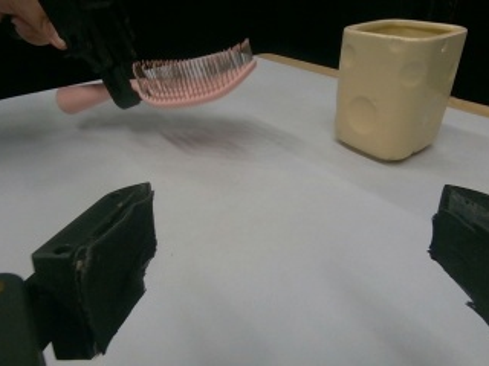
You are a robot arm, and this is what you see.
How wide should I open the fingers to get around the cup?
[A] 3.8 in
[B] 7.6 in
A
Determine whether the brush or the cup is closer to the camera.
[A] the brush
[B] the cup
B
